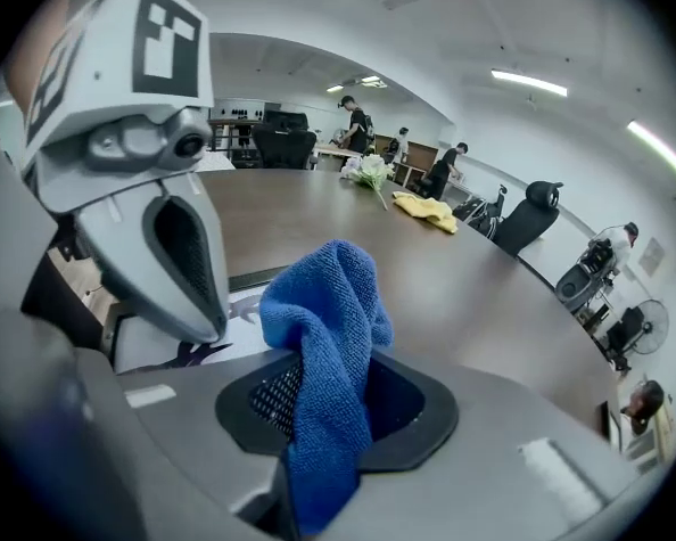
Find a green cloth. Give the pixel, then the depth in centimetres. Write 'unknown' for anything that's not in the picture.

unknown

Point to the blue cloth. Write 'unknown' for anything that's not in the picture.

(323, 341)

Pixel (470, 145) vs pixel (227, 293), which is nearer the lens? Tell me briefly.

It looks like pixel (227, 293) is nearer.

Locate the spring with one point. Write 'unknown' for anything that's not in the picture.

unknown

